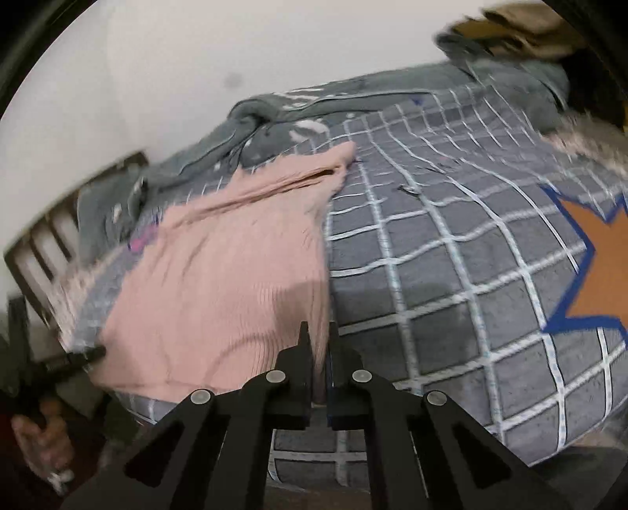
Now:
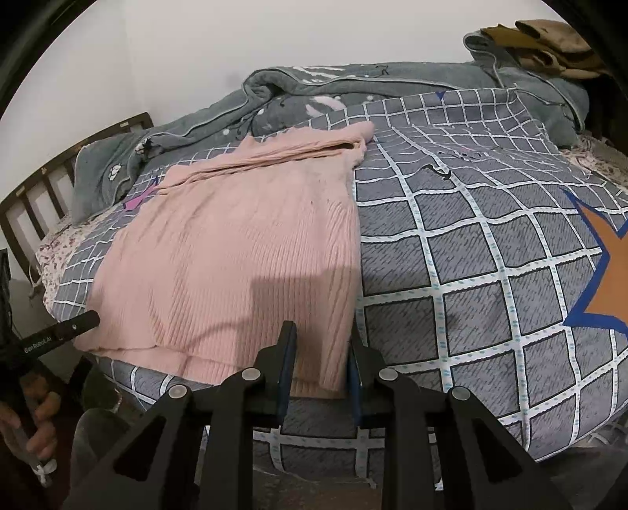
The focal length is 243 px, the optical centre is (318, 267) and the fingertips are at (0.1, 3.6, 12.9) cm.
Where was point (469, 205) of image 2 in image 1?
[437, 225]
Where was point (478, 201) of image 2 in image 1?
[448, 219]
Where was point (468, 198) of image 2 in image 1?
[436, 218]
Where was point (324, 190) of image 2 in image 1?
[304, 225]
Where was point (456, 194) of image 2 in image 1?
[425, 215]
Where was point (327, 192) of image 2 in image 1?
[306, 226]
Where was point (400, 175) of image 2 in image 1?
[373, 201]
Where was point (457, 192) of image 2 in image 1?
[426, 213]
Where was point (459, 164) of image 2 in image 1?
[433, 179]
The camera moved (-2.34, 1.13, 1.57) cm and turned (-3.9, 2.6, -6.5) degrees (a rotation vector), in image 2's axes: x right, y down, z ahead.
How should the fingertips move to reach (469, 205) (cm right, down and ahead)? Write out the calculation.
Same point in image 1: (437, 225)
Lens distortion: too large to triangulate
Estimated depth ≈ 13.7 cm
Right of the camera ≈ 10.2 cm
Down from the camera ≈ -4.2 cm
Offset = (right, down, depth) − fingertips = (10.2, -4.2, 13.7) − (0.1, 3.6, 12.9) = (10.1, -7.8, 0.8) cm
If I closed now, would that point be between the fingertips? no
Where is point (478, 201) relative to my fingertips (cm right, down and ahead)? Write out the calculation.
Same point in image 1: (448, 219)
Lens distortion: too large to triangulate
Estimated depth ≈ 13.7 cm
Right of the camera ≈ 11.1 cm
Down from the camera ≈ -4.5 cm
Offset = (right, down, depth) − fingertips = (11.1, -4.5, 13.7) − (0.1, 3.6, 12.9) = (11.0, -8.1, 0.8) cm
If I closed now, would that point be between the fingertips? no
